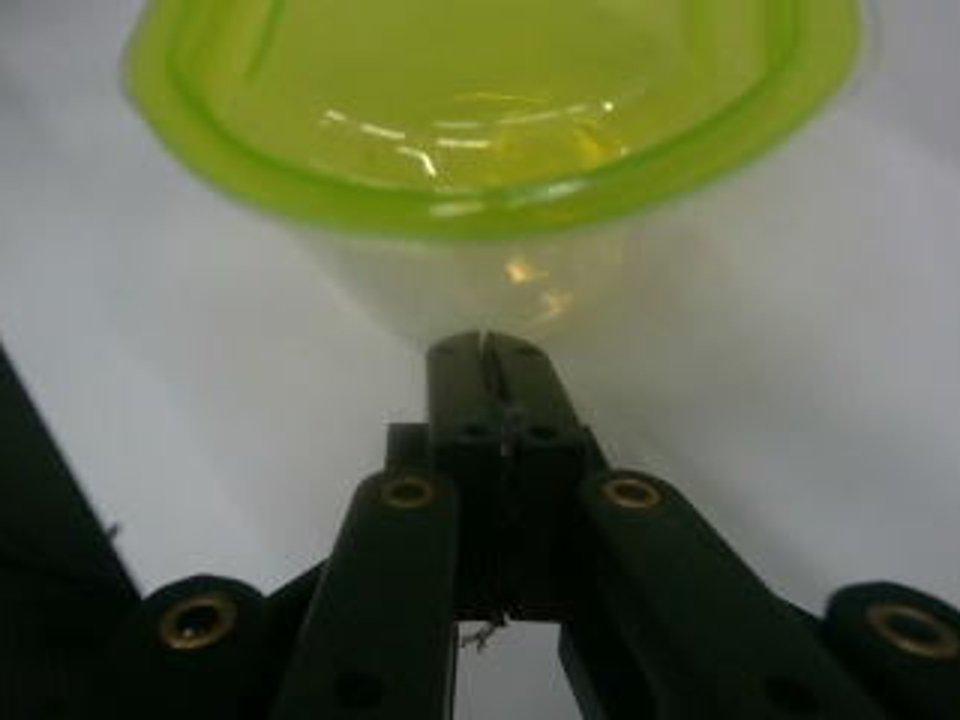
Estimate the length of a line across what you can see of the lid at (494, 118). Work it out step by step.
Actual size ~ 16.8 cm
Edge pixels: (148, 118), (802, 118)
Apparent size = 802 - 148 = 654 px
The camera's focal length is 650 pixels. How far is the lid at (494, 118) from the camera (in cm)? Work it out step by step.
Distance = focal length * actual size / apparent size = 650 * 16.8 / 654 = 16.7 cm
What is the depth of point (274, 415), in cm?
14.0
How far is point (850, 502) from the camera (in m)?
0.115
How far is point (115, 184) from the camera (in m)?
0.178
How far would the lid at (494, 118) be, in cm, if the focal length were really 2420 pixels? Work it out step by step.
Distance = focal length * actual size / apparent size = 2420 * 16.8 / 654 = 62.2 cm
